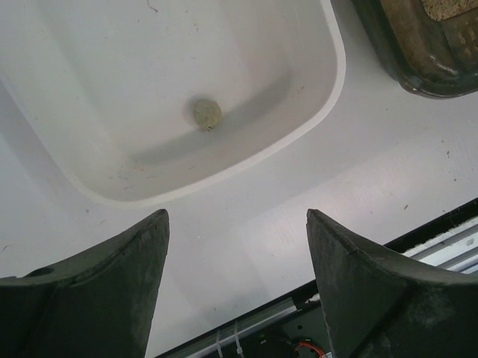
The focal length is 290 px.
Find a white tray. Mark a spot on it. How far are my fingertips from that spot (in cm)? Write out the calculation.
Where the fingertips would meet: at (236, 215), depth ≈ 14.9 cm
White tray: at (105, 76), depth ≈ 31.7 cm
Forward = object depth - fingertip depth = 31.7 - 14.9 = 16.8 cm
Right of the fingertips ≈ -14.7 cm
Down from the fingertips ≈ -13.2 cm
Straight-line distance = sqrt(forward^2 + right^2 + down^2) = sqrt(16.8^2 + (-14.7)^2 + (-13.2)^2) = 25.9 cm
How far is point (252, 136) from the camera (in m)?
0.322
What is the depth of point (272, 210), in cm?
35.4
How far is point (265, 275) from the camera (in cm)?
37.0
